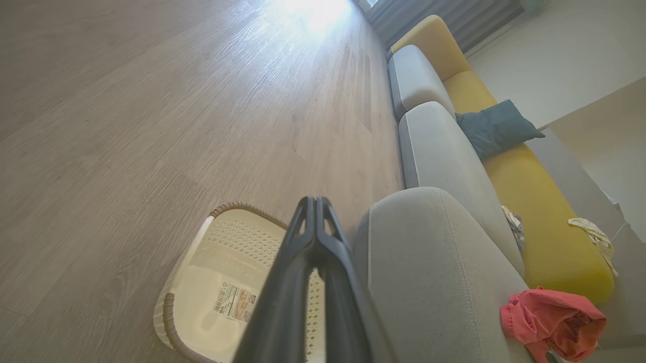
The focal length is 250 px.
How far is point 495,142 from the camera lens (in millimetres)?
1674

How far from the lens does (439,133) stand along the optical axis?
4.702 feet

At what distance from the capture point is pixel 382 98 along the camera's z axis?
1.937 m

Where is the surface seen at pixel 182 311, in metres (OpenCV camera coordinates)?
(-0.231, 0.229, 0.409)

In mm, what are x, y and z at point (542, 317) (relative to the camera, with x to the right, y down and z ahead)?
(468, 301, 498)

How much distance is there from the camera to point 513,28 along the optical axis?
2933 millimetres

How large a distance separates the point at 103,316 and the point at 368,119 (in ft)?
4.661

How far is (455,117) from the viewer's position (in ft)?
6.325

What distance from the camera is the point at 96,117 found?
1.508 feet

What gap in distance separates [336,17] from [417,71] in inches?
32.79

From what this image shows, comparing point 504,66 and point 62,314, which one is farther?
point 504,66

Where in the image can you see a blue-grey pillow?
[495,129]

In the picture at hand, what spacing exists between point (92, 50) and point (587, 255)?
1.963 metres

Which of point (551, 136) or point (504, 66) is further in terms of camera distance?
point (504, 66)

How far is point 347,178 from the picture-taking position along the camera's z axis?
3.353 ft

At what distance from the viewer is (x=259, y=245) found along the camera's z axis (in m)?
0.500

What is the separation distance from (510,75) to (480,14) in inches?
42.90

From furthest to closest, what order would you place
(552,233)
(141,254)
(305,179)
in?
(552,233) > (305,179) > (141,254)
